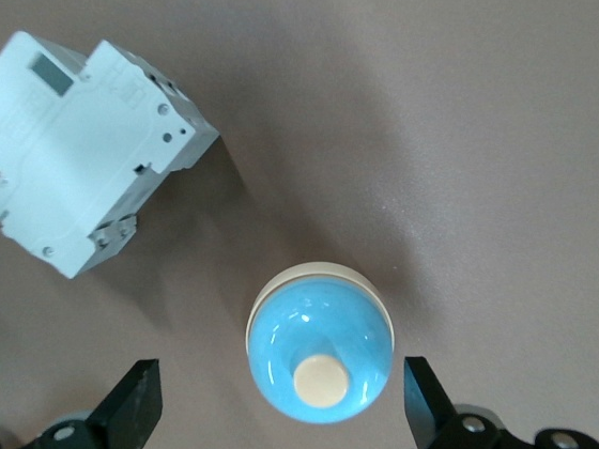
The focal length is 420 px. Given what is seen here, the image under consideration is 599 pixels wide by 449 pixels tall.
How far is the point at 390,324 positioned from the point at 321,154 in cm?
7.9

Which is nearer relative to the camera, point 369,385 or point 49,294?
point 369,385

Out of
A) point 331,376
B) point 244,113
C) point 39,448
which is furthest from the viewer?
point 244,113

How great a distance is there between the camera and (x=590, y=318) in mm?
180

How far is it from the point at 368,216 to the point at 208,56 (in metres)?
0.094

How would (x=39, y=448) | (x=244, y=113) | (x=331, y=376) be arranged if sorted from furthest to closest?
(x=244, y=113)
(x=331, y=376)
(x=39, y=448)

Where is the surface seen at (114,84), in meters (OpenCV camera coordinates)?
(-0.062, -0.047, 0.138)

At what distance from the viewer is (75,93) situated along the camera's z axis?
5.49 inches

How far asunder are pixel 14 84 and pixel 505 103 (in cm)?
18.2

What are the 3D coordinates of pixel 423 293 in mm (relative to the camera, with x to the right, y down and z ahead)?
(55, 30, 182)

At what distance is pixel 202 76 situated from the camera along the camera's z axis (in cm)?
16.9

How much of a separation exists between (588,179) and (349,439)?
0.520 feet

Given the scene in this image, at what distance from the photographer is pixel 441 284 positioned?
0.594 ft

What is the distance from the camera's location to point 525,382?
0.187m

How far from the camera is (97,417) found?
11.6 cm

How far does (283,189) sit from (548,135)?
11.2 cm

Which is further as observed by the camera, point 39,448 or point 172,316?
point 172,316

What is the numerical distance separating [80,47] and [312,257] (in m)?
0.130

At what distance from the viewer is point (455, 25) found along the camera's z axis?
160 millimetres

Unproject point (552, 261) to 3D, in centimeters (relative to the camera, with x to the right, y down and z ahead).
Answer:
(11.0, 1.6, 17.6)

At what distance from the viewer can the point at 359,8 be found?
161 millimetres

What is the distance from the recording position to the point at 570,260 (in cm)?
17.6

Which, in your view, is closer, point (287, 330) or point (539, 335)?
point (287, 330)
